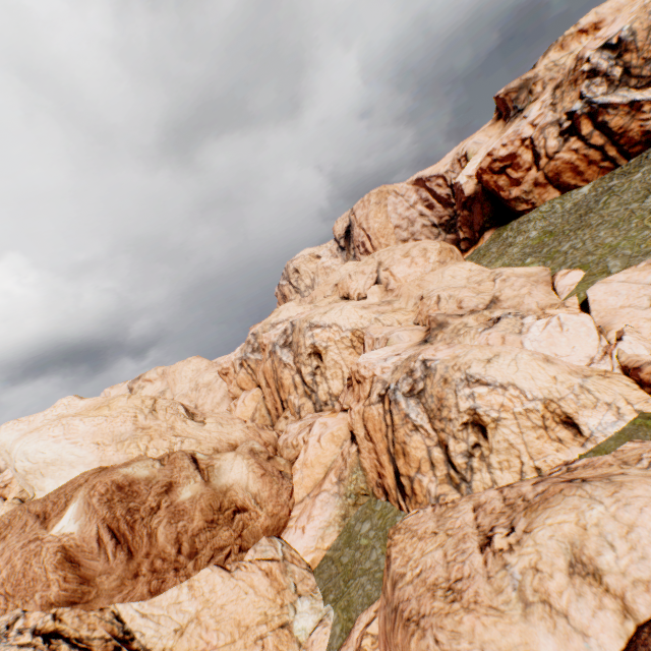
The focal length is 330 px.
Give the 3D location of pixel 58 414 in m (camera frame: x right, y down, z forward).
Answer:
(-25.88, 8.63, 31.55)

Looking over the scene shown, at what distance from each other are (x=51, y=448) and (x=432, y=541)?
32.9 meters

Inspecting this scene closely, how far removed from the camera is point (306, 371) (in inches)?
1678

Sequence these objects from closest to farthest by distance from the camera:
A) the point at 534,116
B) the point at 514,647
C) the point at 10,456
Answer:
1. the point at 514,647
2. the point at 10,456
3. the point at 534,116

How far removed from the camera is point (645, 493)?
4023 mm

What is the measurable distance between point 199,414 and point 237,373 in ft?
94.2

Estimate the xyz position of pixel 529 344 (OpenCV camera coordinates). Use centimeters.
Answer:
(1389, 128, 2217)

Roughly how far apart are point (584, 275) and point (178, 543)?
36.4m

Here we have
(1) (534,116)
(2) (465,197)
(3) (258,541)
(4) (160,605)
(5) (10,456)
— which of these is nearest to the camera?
(4) (160,605)

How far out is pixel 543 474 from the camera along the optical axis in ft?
19.1

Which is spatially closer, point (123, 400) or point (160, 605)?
point (160, 605)

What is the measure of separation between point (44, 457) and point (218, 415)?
14538mm

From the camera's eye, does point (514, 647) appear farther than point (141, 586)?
No

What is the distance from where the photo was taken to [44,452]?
2650cm

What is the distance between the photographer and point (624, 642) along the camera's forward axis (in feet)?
10.4

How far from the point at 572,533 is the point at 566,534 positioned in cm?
7

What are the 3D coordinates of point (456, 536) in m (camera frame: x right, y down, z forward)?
(2.11, 3.40, 5.25)

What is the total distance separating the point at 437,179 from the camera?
244 ft

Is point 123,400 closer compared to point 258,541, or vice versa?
point 258,541

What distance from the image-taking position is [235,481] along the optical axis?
24906mm

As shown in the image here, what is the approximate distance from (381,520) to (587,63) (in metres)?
55.4

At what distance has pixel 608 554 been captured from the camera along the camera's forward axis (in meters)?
3.70

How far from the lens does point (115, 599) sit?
672 inches
